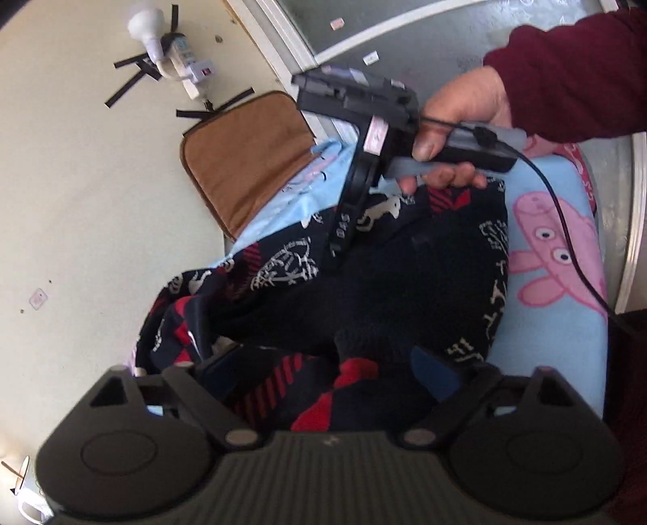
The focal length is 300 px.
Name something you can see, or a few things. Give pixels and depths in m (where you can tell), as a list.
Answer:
- brown cushion [243, 162]: 0.592 m
- black cable [566, 226]
- light blue cartoon blanket [546, 343]: 0.165 m
- dark navy knitted garment [404, 275]
- power strip [178, 57]: 0.428 m

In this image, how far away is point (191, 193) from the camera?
1.748 ft

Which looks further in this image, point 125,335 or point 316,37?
point 316,37

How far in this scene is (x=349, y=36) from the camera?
530 mm

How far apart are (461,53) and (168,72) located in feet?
2.035

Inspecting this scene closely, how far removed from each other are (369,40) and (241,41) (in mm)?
337

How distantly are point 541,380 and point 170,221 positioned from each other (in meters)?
0.582

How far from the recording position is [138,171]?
1.461 feet

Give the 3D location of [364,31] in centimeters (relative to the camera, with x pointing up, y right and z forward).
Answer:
(55.4, 7.6, 50.6)

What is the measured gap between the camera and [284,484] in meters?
0.045

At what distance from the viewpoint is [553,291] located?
0.188 metres

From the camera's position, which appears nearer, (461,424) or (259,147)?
(461,424)

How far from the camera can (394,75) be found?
57.0 cm

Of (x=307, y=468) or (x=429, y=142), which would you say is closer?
(x=307, y=468)

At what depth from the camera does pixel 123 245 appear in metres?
0.437

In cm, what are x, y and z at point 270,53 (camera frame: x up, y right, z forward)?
(59.2, -15.9, 62.1)

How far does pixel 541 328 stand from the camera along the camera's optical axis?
0.175 meters

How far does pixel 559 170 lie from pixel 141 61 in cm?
75.1
